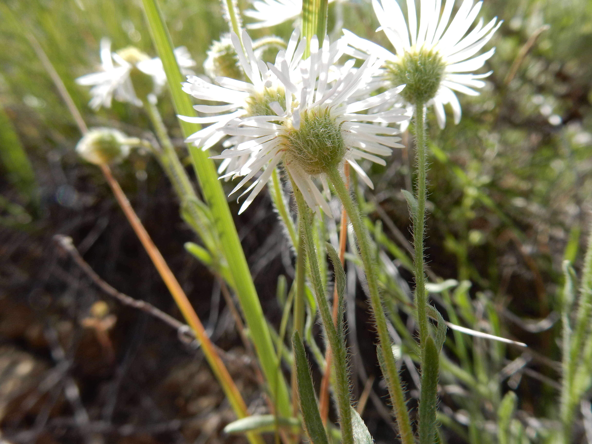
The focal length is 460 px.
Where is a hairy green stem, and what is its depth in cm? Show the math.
Position in the image: (421, 223)
Edge pixels: (420, 104), (421, 347)
Apparent size = sqrt((421 - 420)**2 + (347 - 104)**2) = 243 px
Actual size ~ 3.8 cm
Depth = focal length * actual size / apparent size = 460 * 3.8 / 243 = 7.2 cm
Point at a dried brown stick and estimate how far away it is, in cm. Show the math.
Position in the image: (111, 290)
Edge pixels: (53, 239), (192, 335)
Apparent size = sqrt((192 - 53)**2 + (335 - 239)**2) = 169 px
Actual size ~ 4.5 cm
Depth = focal length * actual size / apparent size = 460 * 4.5 / 169 = 12.2 cm
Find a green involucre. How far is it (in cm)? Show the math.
Position in the image: (316, 142)
Edge pixels: (308, 173), (325, 109)
Apparent size = sqrt((325 - 308)**2 + (173 - 109)**2) = 66 px
Actual size ~ 1.0 cm
Depth = focal length * actual size / apparent size = 460 * 1.0 / 66 = 7.0 cm
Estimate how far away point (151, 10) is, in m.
0.092
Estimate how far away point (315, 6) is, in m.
0.076
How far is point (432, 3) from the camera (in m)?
0.081
